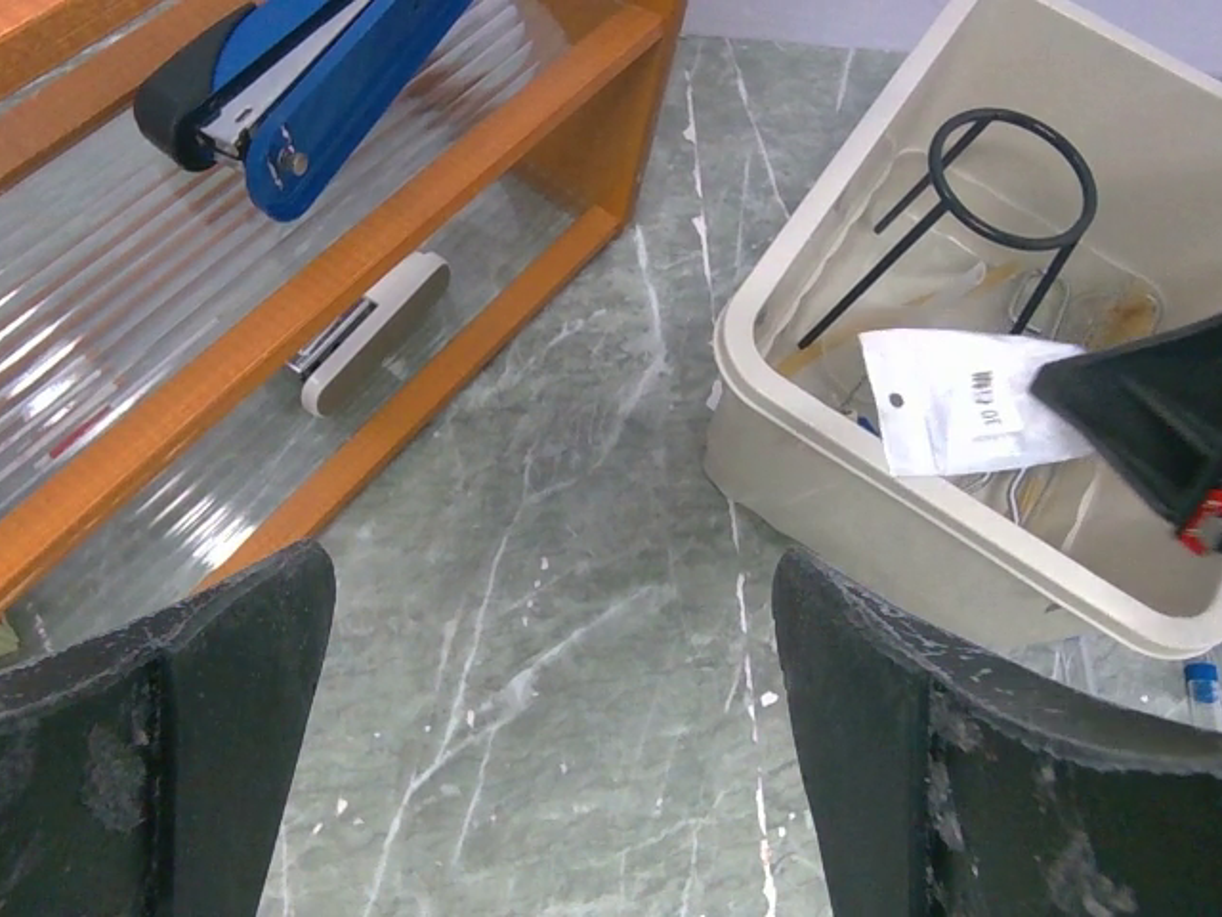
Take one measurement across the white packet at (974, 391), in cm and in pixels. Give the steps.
Physical size ≈ 5.4 cm
Edge pixels: (971, 333), (980, 472)
Size in pixels = √((980 − 971)² + (472 − 333)²) = 139 px
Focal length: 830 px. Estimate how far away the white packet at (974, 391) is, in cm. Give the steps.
Depth = focal length × physical size / size in pixels = 830 × 5.4 / 139 = 32.2 cm
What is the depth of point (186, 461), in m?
0.41
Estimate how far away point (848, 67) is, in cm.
58.0
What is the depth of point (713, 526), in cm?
43.5
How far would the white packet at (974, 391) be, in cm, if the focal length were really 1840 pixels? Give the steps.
Depth = focal length × physical size / size in pixels = 1840 × 5.4 / 139 = 71.5 cm
